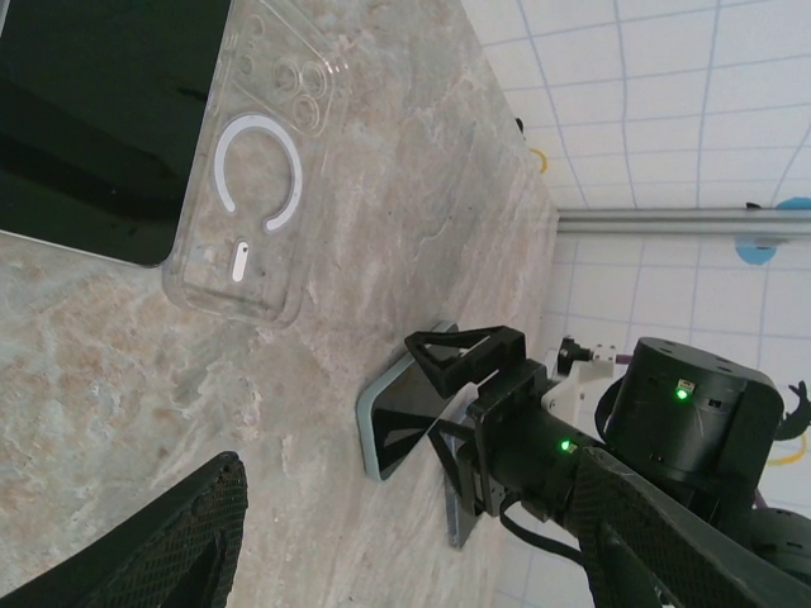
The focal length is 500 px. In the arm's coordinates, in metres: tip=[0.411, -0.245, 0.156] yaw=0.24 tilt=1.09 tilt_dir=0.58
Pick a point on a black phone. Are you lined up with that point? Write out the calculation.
Black phone: at (103, 114)
Going straight down, the gripper lands at: (28, 370)
Error right in the picture ≈ 0.029 m
Error up in the picture ≈ 0.086 m
Picture right, in the arm's axes = (cos(yaw), sin(yaw)) = (cos(0.24), sin(0.24)) = (0.971, 0.238)
Picture up, in the arm's axes = (-sin(yaw), cos(yaw)) = (-0.238, 0.971)
Move = error right × picture right + error up × picture up = 0.029 × (0.971, 0.238) + 0.086 × (-0.238, 0.971) = (0.008, 0.090) m
Goal = tip + move = (0.411, -0.245) + (0.008, 0.090) = (0.419, -0.155) m
Length of the move = √(0.008² + 0.090²) = 0.090 m
Lined up (within 0.02 m)? 0.090 ≥ 0.02, so no
